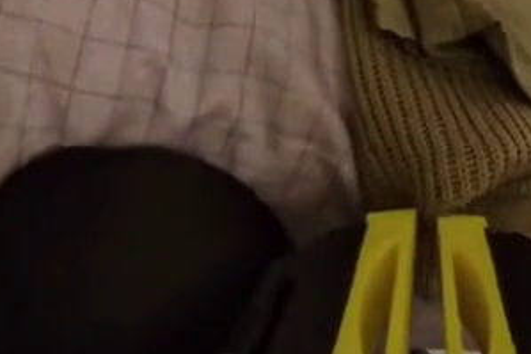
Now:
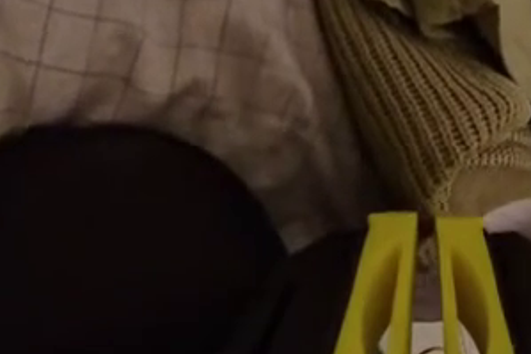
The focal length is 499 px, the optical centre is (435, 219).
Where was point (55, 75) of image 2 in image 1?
[89, 98]
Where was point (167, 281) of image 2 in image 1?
[178, 291]
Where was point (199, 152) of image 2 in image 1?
[222, 172]
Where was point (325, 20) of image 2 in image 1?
[352, 45]
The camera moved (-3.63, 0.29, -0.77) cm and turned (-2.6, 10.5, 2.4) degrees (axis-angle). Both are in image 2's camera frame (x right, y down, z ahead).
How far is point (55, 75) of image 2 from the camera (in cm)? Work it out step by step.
Match in image 1: (89, 98)
Lens distortion: too large to triangulate
Depth by eye ≈ 16.3 cm
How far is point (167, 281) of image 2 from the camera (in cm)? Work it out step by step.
Match in image 1: (178, 291)
Lens distortion: too large to triangulate
Depth by eye ≈ 18.5 cm
